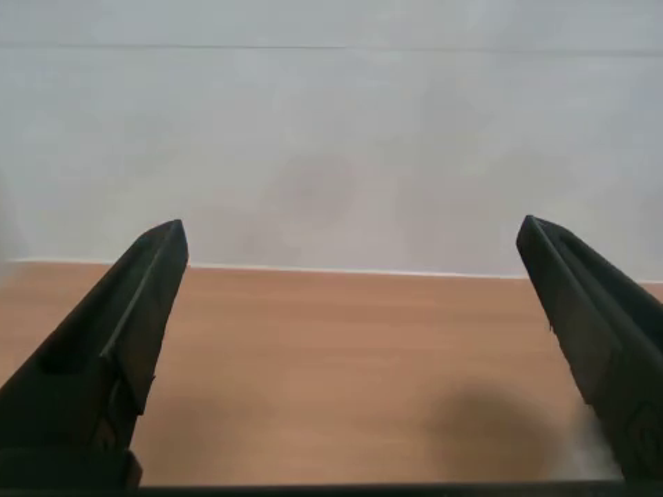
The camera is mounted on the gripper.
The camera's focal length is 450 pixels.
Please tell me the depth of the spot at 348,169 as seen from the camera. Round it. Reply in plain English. Seen from the camera, the spot at 348,169 lies at a depth of 77 centimeters.
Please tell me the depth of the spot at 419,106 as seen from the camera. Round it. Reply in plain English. Seen from the camera, the spot at 419,106 lies at a depth of 71 centimeters.
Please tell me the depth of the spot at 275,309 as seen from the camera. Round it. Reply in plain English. Seen from the camera, the spot at 275,309 lies at a depth of 75 centimeters.
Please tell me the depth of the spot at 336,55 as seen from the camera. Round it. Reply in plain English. Seen from the camera, the spot at 336,55 lies at a depth of 67 centimeters.
